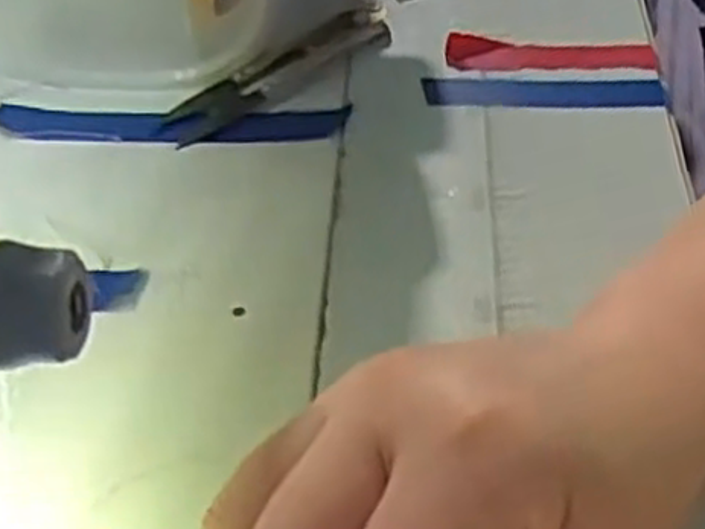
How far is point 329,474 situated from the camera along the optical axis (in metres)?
0.209

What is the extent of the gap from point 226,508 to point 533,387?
0.228 feet

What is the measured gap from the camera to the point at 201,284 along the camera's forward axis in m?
0.333

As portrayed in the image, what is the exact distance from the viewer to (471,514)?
0.191 m

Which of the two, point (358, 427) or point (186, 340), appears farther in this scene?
point (186, 340)

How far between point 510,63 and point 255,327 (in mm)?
157

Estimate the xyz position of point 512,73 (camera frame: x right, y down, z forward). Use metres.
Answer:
(0.061, -0.073, 0.404)

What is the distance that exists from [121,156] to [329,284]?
3.96 inches

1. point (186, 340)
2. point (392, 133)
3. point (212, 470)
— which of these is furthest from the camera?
point (392, 133)

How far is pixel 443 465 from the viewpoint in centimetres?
19.5

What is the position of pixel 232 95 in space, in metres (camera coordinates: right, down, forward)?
(-0.043, -0.062, 0.398)

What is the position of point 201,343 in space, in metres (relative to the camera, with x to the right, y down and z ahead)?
(-0.044, 0.023, 0.317)

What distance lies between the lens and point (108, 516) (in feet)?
0.900

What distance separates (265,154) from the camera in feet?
1.229

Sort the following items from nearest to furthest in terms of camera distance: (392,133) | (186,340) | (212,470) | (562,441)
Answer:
(562,441) < (212,470) < (186,340) < (392,133)

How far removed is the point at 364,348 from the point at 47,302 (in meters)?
0.165

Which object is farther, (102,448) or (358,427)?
(102,448)

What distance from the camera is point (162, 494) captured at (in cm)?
27.8

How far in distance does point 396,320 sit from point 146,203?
3.93 inches

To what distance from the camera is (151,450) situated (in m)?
0.288

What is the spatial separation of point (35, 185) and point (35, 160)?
0.014 metres

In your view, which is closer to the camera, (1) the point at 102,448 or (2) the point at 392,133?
(1) the point at 102,448

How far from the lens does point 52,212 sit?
359 millimetres
